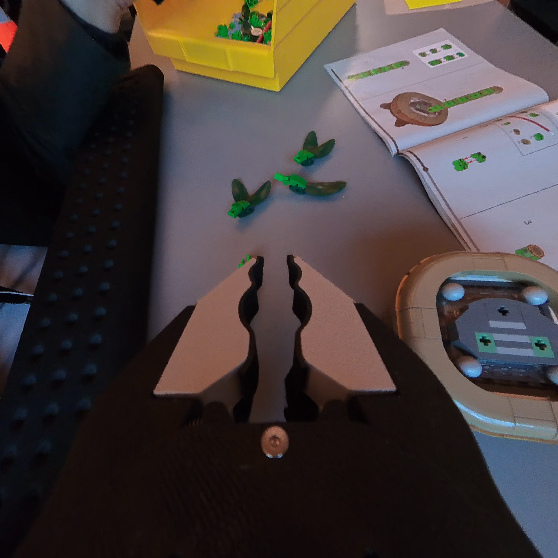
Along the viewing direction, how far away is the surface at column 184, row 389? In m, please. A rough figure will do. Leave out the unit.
0.06
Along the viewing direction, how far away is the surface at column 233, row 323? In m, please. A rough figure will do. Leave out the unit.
0.09
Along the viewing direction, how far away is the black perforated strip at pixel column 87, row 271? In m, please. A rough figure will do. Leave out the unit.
0.20
